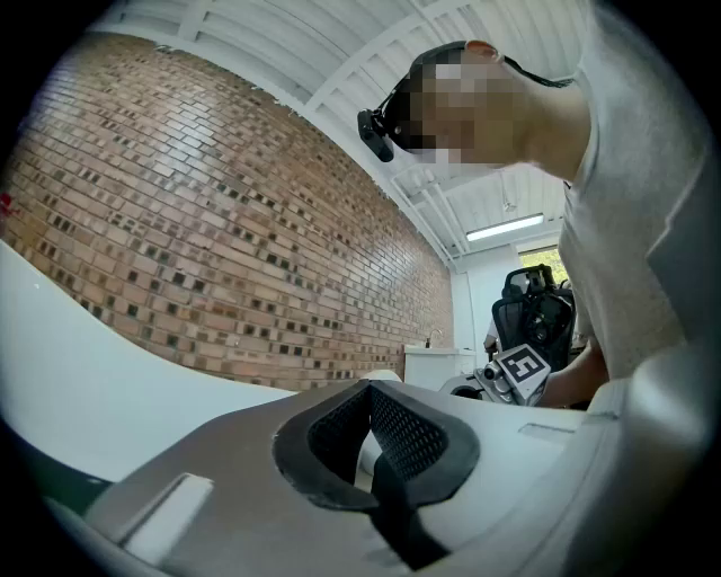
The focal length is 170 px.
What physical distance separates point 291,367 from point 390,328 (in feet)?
2.830

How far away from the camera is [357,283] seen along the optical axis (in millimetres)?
1179

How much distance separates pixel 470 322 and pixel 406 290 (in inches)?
66.29

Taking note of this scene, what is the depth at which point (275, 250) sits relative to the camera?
0.784 meters

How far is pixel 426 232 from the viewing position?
2.237 m

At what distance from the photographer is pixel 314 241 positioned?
96.3 cm

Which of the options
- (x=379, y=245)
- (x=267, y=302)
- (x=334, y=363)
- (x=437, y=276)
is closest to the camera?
(x=267, y=302)

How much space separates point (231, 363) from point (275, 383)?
22.2 centimetres

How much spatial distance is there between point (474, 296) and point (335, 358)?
2643 mm

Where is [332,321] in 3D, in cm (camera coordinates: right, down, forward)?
(-17.3, 19.0, 98.2)

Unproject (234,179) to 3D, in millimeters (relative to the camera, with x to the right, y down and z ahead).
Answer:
(-635, -548, 644)

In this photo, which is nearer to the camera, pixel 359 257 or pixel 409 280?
pixel 359 257

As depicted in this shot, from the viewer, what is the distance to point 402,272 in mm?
1665

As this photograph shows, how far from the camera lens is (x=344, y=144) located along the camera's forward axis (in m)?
1.269

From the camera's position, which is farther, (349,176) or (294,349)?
(349,176)

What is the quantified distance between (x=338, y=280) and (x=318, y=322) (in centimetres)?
29.9

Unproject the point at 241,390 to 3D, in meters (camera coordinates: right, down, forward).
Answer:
(-0.461, 0.387, 0.514)

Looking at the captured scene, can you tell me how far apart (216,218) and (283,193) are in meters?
0.396

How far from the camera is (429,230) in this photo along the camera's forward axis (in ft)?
7.149

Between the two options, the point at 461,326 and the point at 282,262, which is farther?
the point at 461,326

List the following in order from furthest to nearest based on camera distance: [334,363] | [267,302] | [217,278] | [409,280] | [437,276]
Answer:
[437,276], [409,280], [334,363], [267,302], [217,278]

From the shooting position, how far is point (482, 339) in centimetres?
232.9

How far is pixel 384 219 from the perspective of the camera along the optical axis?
1573 millimetres
